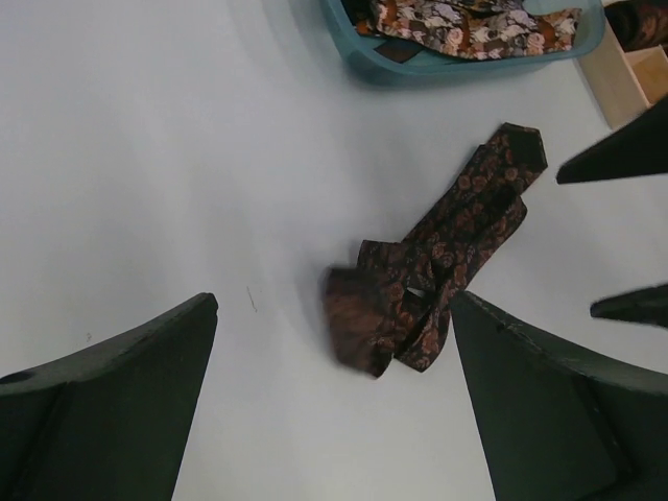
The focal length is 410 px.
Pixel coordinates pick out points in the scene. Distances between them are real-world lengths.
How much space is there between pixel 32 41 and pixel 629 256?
2.349 feet

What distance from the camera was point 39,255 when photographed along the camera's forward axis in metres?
0.346

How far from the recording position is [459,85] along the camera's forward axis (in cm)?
51.4

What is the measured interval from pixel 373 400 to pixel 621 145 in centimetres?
29.4

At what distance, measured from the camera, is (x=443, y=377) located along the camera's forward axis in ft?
1.369

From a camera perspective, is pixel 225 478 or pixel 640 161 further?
pixel 225 478

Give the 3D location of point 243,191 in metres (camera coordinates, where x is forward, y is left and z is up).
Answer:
(0.407, 0.097, 0.060)

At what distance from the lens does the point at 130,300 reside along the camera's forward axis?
35.7cm

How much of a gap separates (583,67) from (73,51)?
0.638 metres

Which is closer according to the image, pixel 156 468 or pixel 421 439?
pixel 156 468

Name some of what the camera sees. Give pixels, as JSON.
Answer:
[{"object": "teal plastic tub", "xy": [470, 70]}]

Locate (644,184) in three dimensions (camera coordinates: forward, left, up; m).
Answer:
(0.561, -0.420, 0.092)

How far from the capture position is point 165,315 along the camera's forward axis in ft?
0.385

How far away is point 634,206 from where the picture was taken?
54.6 centimetres

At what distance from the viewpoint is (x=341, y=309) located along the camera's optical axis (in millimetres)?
392

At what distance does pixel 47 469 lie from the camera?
0.065m

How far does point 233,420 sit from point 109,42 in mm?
390

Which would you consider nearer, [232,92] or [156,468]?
[156,468]
